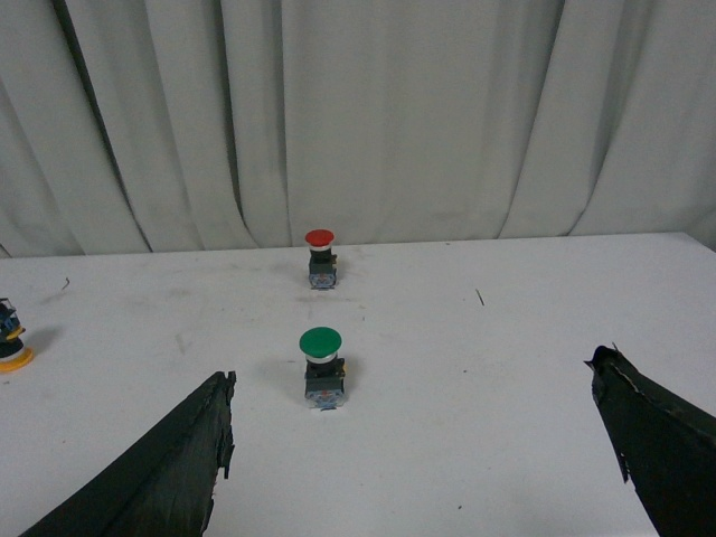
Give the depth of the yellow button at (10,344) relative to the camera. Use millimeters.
about 484 mm

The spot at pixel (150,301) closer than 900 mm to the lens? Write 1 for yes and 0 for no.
1

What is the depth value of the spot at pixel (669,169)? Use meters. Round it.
about 0.65 m

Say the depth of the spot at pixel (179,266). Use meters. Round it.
about 0.68 m

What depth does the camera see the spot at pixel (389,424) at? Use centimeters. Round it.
about 42 cm

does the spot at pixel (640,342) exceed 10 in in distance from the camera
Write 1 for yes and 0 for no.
1

